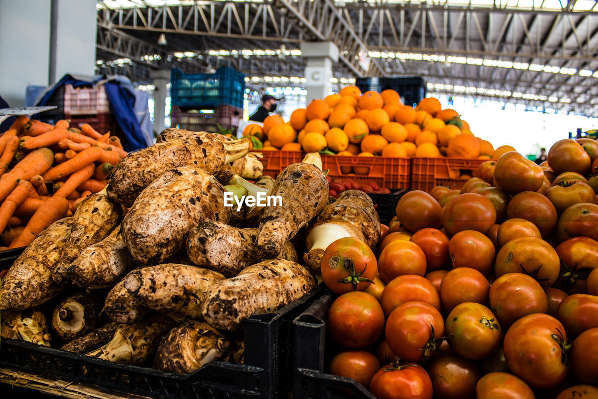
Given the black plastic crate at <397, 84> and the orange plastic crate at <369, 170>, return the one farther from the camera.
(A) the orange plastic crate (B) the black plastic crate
B
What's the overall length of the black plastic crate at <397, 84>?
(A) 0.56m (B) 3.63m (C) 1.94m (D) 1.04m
A
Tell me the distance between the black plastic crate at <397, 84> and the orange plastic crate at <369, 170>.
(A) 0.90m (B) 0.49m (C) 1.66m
C
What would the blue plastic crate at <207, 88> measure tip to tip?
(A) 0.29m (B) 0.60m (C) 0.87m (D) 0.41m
B
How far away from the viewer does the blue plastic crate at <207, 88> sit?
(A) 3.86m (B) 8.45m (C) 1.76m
A
